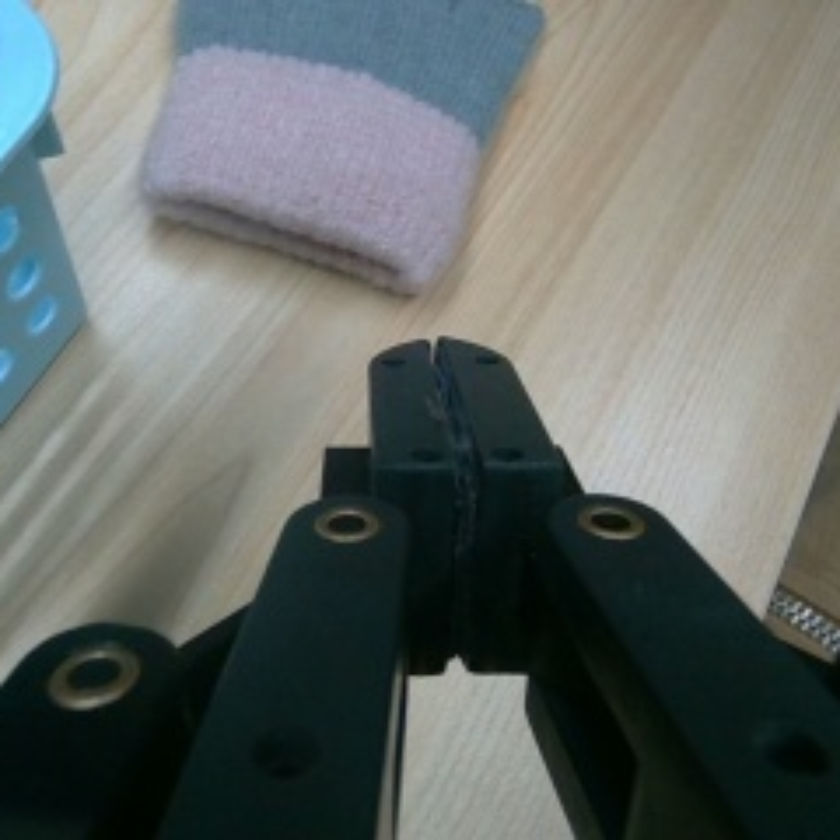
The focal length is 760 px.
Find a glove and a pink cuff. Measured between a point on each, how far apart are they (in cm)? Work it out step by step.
Glove: at (337, 96), depth ≈ 19.8 cm
Pink cuff: at (306, 162), depth ≈ 18.9 cm
Difference across the image ≈ 2.2 cm
Depth difference = 19.8 - 18.9 = 0.9 cm
Total distance = √(difference across the image² + depth difference²) = √(2.2² + 0.9²) = 2.4 cm
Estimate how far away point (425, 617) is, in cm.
8.7
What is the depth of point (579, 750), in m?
0.072
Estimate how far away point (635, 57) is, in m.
0.243
